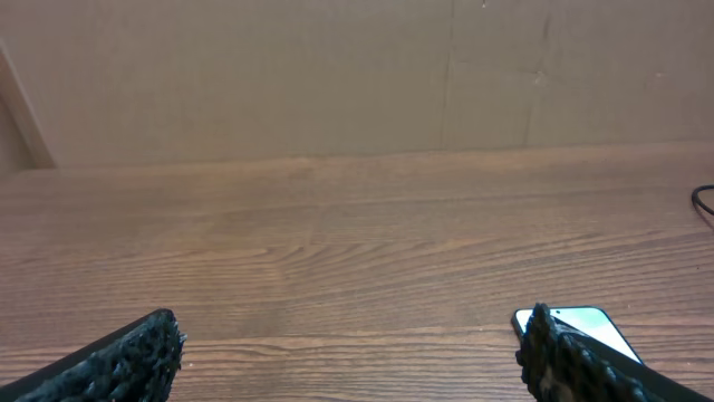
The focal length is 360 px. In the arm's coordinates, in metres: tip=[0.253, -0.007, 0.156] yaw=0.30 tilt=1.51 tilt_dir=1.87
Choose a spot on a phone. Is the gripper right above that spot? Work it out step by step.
Phone: pixel (586, 317)
Where the gripper would land: below the image
Gap right in the image: about 0.184 m
Gap up in the image: about 0.141 m
Image right, in the arm's axes = (cos(yaw), sin(yaw)) = (cos(0.30), sin(0.30)) = (0.955, 0.296)
Image up, in the arm's axes = (-sin(yaw), cos(yaw)) = (-0.296, 0.955)
Move = gap right * image right + gap up * image up = 0.184 * (0.955, 0.296) + 0.141 * (-0.296, 0.955) = (0.134, 0.189) m
New position = tip + move = (0.253, -0.007) + (0.134, 0.189) = (0.387, 0.182) m
Distance to move = sqrt(0.134^2 + 0.189^2) = 0.232 m
Lined up (within 0.02 m)? 0.232 >= 0.02, so no
